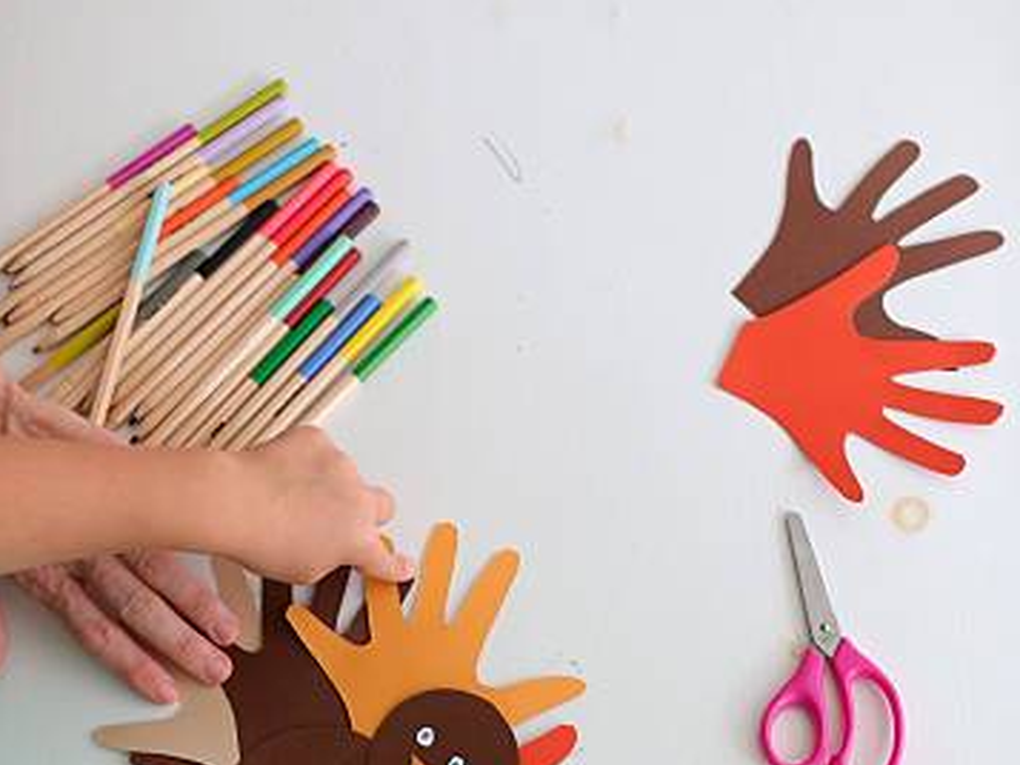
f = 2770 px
Q1. Any idea how far the scissors at (x=815, y=683) is from the wooden pencil at (x=130, y=304)?
A1. 0.36 m.

Q2. Any idea how far the point at (x=881, y=672) is from the colored pencil at (x=124, y=181)?
A2. 0.43 m.

Q3. Any idea how far the point at (x=787, y=212) is from the point at (x=481, y=720)?
A3. 0.29 m.

Q4. The scissors at (x=815, y=683) — depth?
A4. 1.20 m.

